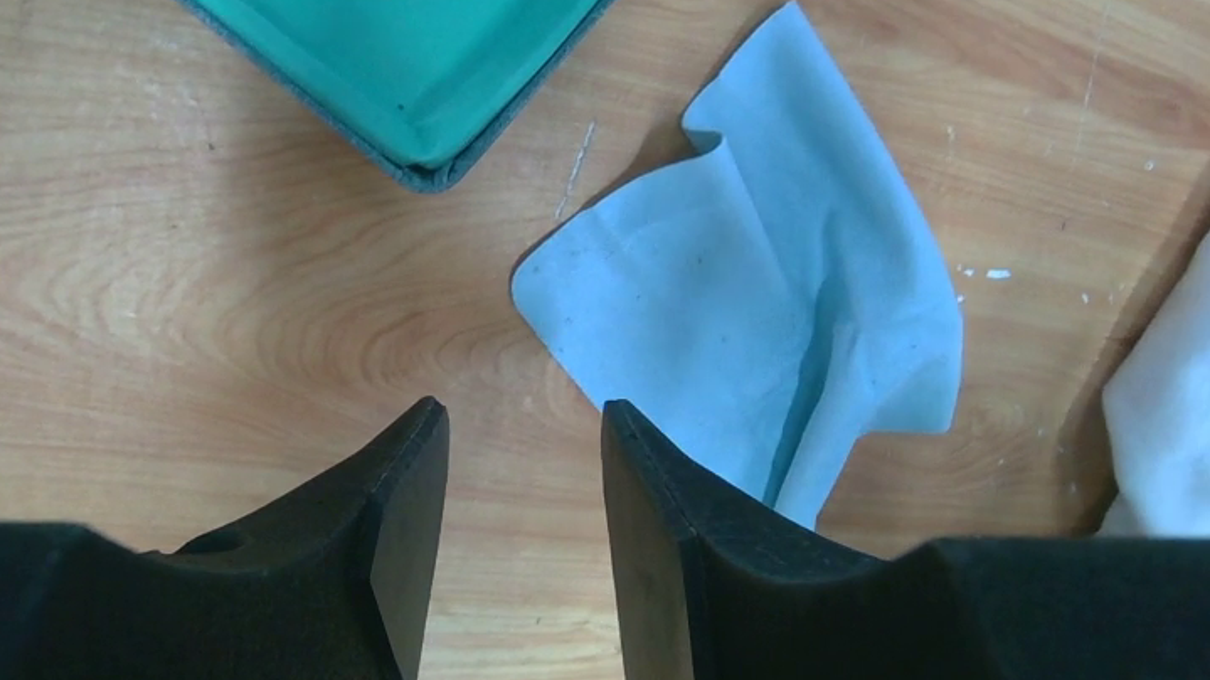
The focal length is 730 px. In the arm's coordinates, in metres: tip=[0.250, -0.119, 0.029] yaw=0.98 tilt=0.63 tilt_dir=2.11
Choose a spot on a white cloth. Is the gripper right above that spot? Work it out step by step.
White cloth: at (1165, 394)
Where the gripper would land: (496, 370)
Gap right in the image ≈ 0.201 m
Gap up in the image ≈ -0.021 m
Image right, in the arm's axes = (cos(yaw), sin(yaw)) = (cos(0.98), sin(0.98)) = (0.557, 0.830)
Image up, in the arm's axes = (-sin(yaw), cos(yaw)) = (-0.830, 0.557)
Move = gap right × image right + gap up × image up = 0.201 × (0.557, 0.830) + (-0.021) × (-0.830, 0.557) = (0.129, 0.155) m
Goal = tip + move = (0.250, -0.119) + (0.129, 0.155) = (0.379, 0.036) m
Length of the move = √(0.129² + 0.155²) = 0.202 m
Lined up (within 0.02 m)? 0.202 ≥ 0.02, so no
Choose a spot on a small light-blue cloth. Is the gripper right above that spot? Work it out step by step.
Small light-blue cloth: at (734, 298)
Where the gripper would land: (496, 370)
Gap right in the image ≈ 0.059 m
Gap up in the image ≈ 0.014 m
Image right, in the arm's axes = (cos(yaw), sin(yaw)) = (cos(0.98), sin(0.98)) = (0.557, 0.830)
Image up, in the arm's axes = (-sin(yaw), cos(yaw)) = (-0.830, 0.557)
Move = gap right × image right + gap up × image up = 0.059 × (0.557, 0.830) + 0.014 × (-0.830, 0.557) = (0.021, 0.057) m
Goal = tip + move = (0.250, -0.119) + (0.021, 0.057) = (0.271, -0.062) m
Length of the move = √(0.021² + 0.057²) = 0.061 m
Lined up (within 0.02 m)? 0.061 ≥ 0.02, so no
